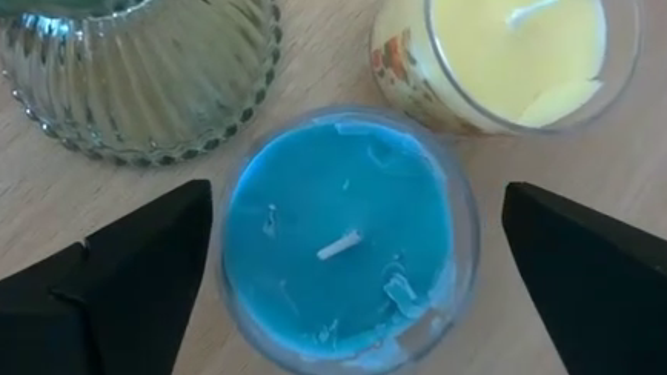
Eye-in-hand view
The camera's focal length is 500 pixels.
In the image from the wrist camera, what shift lines the gripper up on the blue candle holder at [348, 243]?
Answer:
0.4 centimetres to the left, then 0.2 centimetres down
How far is the blue candle holder from me, looking through this camera?
Answer:
9.9 centimetres
